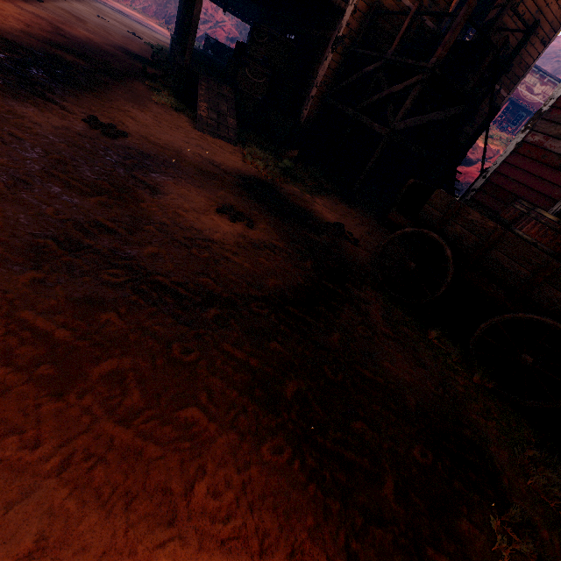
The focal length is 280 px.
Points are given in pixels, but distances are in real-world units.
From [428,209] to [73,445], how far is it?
4.63 metres

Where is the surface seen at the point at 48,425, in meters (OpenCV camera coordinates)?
(-1.26, 0.79, 1.53)

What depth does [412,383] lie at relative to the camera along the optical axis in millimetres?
3117

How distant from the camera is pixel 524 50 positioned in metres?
10.3

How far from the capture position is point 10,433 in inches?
56.9

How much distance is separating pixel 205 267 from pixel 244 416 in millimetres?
1674

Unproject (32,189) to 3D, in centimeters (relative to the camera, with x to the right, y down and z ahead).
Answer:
(-256, -94, 289)

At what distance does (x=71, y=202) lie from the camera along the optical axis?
2980 mm

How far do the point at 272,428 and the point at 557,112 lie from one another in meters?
7.36

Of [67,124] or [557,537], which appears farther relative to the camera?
[67,124]

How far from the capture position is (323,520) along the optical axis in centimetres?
174

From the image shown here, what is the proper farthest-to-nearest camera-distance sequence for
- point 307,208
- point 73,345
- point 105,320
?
point 307,208
point 105,320
point 73,345

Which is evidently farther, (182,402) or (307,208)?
(307,208)

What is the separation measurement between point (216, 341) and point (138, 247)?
136 cm

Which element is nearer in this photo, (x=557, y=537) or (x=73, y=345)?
(x=73, y=345)

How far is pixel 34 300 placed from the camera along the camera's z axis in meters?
2.03

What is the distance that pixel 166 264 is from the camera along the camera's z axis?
2.88 metres

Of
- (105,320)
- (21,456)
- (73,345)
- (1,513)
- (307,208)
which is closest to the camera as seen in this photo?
(1,513)

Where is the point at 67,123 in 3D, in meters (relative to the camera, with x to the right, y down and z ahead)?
(-3.30, -2.43, 4.33)

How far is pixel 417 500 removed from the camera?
6.89ft

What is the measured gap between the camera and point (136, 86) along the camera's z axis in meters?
7.83

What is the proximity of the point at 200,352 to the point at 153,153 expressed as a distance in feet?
13.6

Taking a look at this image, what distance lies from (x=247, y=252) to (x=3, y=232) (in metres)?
2.33
